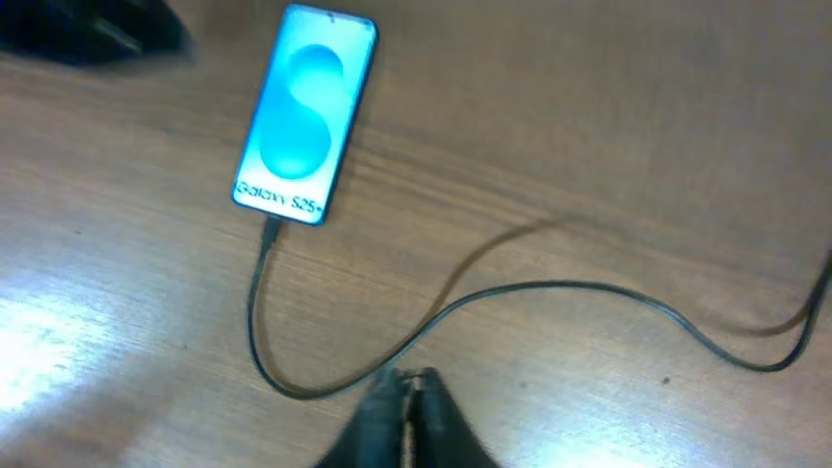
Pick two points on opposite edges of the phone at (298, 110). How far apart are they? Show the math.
Physical size: about 7.4 cm
Opposite edges: (260, 100), (351, 126)
Size in pixels = sqrt((351 - 260)^2 + (126 - 100)^2) = 95 px
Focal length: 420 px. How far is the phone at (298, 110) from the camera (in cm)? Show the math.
Distance from the camera = focal length * physical size / size in pixels = 420 * 7.4 / 95 = 32.7 cm
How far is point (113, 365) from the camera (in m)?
0.32
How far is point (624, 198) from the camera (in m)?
0.30
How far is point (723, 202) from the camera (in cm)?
29.7
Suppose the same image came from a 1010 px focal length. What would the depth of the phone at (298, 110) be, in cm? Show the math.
Distance from the camera = focal length * physical size / size in pixels = 1010 * 7.4 / 95 = 78.7 cm
